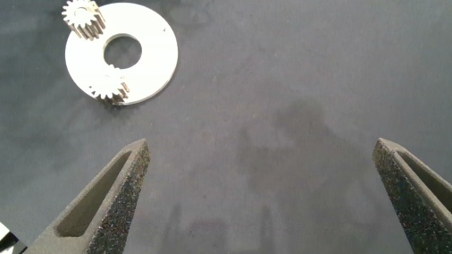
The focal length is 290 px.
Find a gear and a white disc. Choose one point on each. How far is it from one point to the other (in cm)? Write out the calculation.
Gear: at (110, 89), depth ≈ 34.5 cm
White disc: at (134, 21), depth ≈ 37.2 cm
Difference across the image ≈ 9.7 cm
Depth difference = 37.2 − 34.5 = 2.7 cm
Distance = √(difference across the image² + depth difference²) = √(9.7² + 2.7²) = 10.1 cm
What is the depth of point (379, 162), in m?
0.12
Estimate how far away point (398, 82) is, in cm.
39.8
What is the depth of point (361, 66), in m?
0.40
